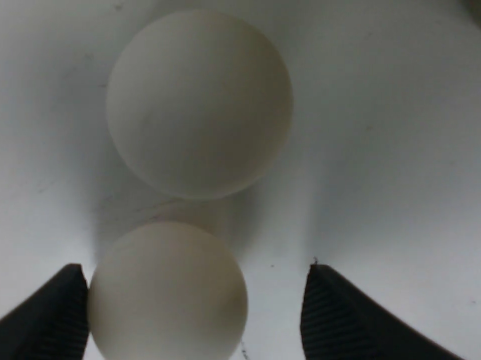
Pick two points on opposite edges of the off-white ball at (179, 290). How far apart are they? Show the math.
Real size ≈ 3.8 cm
Opposite edges: (89, 290), (246, 290)
Size in pixels = 246 - 89 = 157 px
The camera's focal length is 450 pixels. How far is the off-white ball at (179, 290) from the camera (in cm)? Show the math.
Distance from the camera = focal length * real size / size in pixels = 450 * 3.8 / 157 = 10.9 cm
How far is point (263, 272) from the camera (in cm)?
13.5
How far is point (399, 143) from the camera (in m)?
0.121
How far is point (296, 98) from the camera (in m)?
0.118
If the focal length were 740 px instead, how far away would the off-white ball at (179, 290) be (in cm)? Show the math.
Distance from the camera = focal length * real size / size in pixels = 740 * 3.8 / 157 = 17.9 cm
